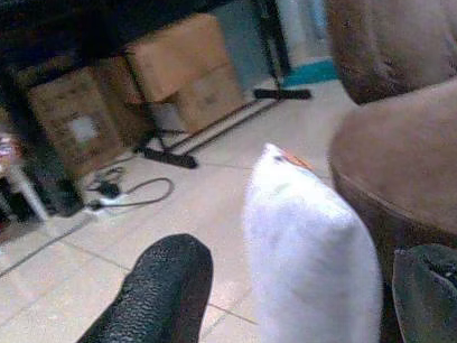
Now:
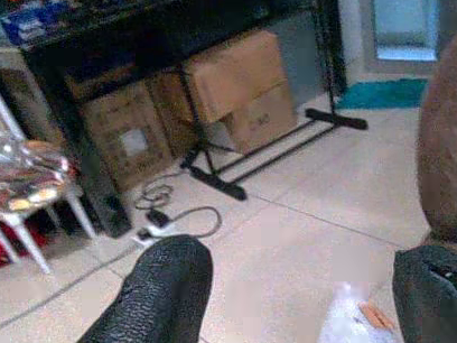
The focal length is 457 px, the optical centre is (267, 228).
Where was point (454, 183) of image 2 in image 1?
[359, 33]
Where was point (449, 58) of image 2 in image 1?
out of view
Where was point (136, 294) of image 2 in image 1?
on the gripper
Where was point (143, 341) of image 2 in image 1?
on the gripper
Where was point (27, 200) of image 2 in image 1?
out of view
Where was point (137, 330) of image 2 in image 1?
on the gripper
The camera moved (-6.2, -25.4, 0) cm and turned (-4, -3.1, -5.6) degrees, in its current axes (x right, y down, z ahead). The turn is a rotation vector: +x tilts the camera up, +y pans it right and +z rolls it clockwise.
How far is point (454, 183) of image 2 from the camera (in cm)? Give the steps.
Match in image 1: (359, 33)
Lens distortion: small
With the camera's turn undone = (359, 33) rotated by (4, 3.1, 5.6) degrees = (410, 3)
Parallax in y = 3 - 183 = -180 px
Pixels from centre = 3 - 228 = -225 px
Depth = (focal length * move down - pixels from centre * move ahead) / parallax = (457 * (-25.4) - (-225) * 0) / (-180) = (-11607.8 - 0) / (-180) = -11607.8 / (-180) = 64.5 cm
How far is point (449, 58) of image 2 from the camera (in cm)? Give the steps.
Match in image 1: out of view, so can't triangulate
Depth: about 66.1 cm
